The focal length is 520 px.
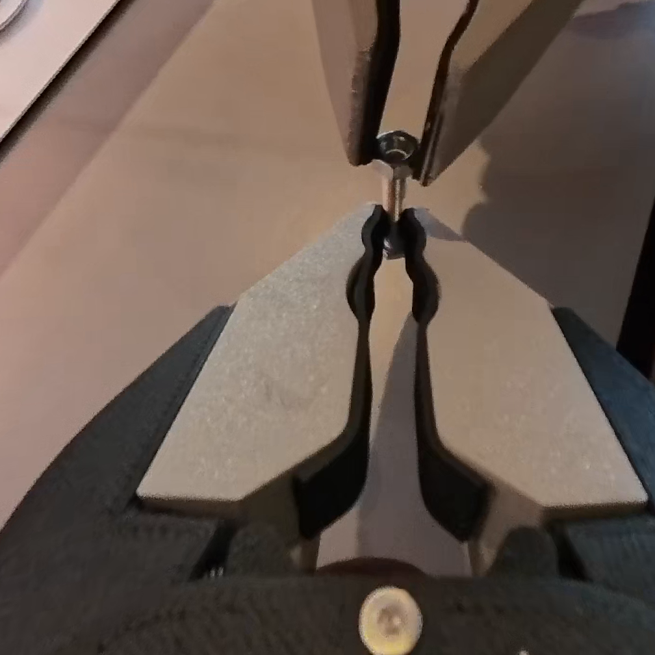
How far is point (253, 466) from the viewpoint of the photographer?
0.073 metres

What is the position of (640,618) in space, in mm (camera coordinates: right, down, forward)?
(30, 27, 51)

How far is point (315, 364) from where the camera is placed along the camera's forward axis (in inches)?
3.38

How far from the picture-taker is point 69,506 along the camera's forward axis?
2.83 inches

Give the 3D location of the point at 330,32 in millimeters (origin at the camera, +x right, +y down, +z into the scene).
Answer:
(1, -55, 92)

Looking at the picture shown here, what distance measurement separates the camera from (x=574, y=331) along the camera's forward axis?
0.282ft

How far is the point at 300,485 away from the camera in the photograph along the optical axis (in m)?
0.071

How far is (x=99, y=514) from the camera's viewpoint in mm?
70

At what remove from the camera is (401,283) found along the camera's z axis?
18.6 centimetres

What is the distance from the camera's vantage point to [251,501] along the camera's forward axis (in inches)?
2.73

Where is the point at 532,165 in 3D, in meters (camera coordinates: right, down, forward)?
(0.081, -0.064, 0.189)

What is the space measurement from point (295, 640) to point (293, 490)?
1.9cm

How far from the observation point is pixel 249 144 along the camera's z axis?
0.220 m
